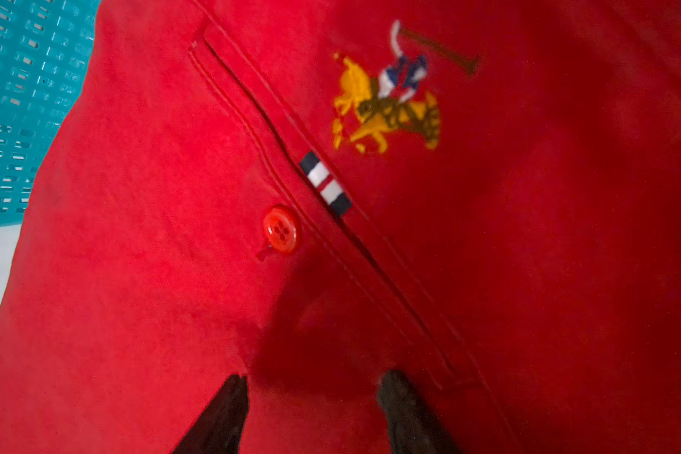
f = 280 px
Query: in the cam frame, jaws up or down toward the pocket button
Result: Needs to go up.
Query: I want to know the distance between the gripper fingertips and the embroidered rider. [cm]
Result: I'd put it at 8.7 centimeters.
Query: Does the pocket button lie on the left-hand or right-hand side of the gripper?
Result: Left, as far as I can tell.
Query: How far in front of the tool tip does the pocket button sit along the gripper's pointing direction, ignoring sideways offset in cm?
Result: 2.6 centimeters from the fingertips.
